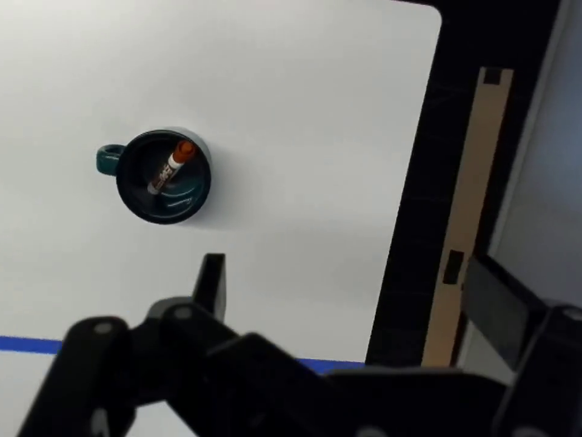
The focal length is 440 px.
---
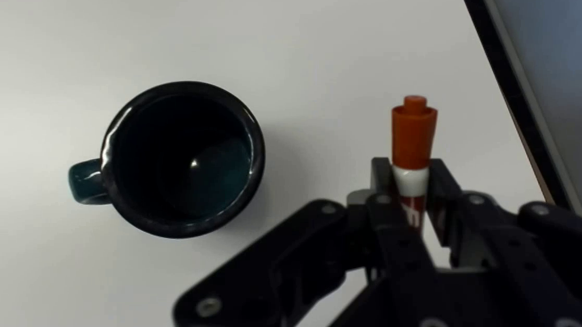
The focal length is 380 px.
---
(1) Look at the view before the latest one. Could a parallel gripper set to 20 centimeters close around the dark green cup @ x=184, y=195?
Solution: Yes
